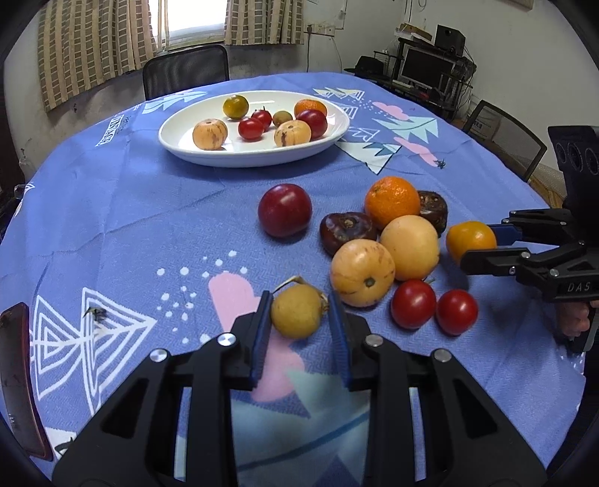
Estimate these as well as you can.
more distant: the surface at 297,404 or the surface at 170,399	The surface at 297,404
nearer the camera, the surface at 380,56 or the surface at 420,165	The surface at 420,165
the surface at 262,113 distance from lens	0.27m
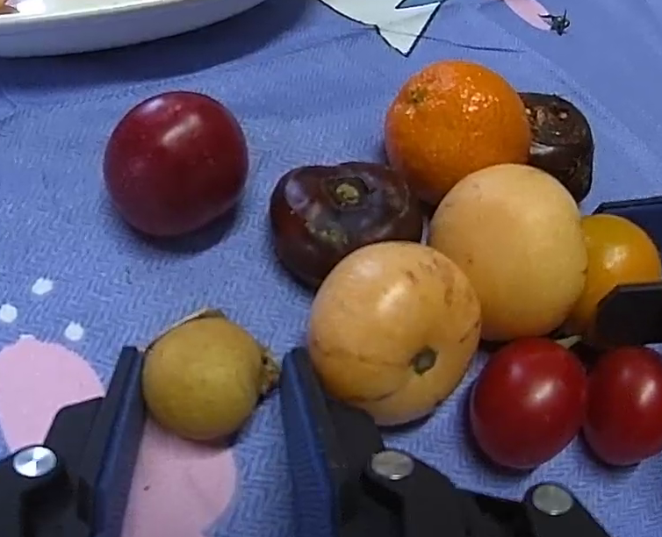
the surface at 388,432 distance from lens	0.13m
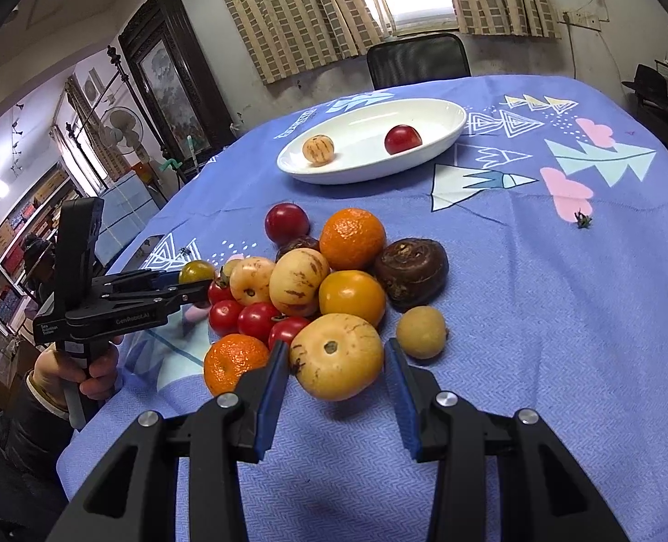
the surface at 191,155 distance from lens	1.64m
